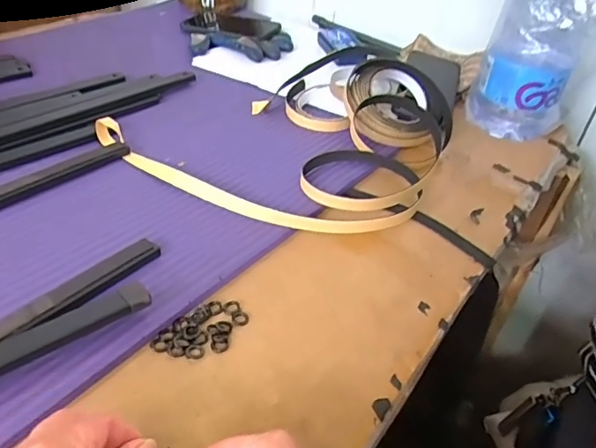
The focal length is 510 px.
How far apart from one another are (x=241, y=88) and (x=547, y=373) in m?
0.755

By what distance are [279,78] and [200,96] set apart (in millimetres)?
129

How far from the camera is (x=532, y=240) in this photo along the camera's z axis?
0.760 metres

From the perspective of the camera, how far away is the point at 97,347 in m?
0.351

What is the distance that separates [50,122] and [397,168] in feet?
1.335

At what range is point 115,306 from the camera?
356mm

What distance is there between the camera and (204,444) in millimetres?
304

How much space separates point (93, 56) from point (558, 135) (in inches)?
27.56

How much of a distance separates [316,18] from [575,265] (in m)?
0.608

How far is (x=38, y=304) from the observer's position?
1.200ft

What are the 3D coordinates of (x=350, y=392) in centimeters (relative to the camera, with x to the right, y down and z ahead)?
(3.7, 11.8, 35.3)

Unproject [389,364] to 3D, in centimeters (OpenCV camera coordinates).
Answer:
(6.9, 10.7, 38.5)

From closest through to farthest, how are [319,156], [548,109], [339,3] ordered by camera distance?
[319,156] → [548,109] → [339,3]

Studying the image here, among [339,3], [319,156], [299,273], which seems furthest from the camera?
[339,3]

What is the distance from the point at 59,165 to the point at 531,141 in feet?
1.924

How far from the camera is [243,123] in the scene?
657mm

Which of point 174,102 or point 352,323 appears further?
point 174,102

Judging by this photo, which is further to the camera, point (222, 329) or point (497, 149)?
point (497, 149)

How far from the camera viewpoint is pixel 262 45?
2.622 ft

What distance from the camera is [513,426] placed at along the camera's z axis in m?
0.713

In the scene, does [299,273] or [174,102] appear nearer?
[299,273]

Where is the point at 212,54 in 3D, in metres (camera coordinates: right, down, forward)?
(-0.134, -0.267, 0.796)

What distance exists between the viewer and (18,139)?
565 millimetres
